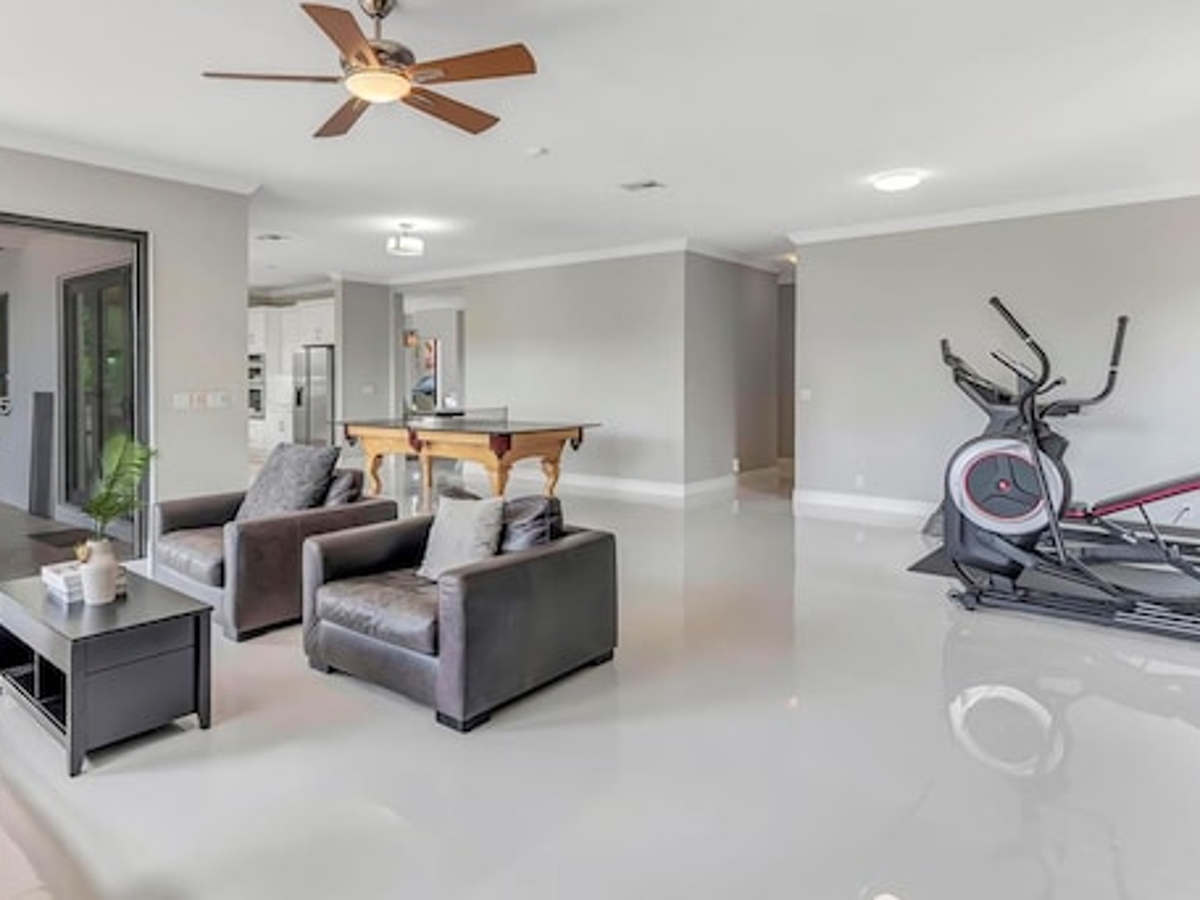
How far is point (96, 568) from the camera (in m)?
2.809
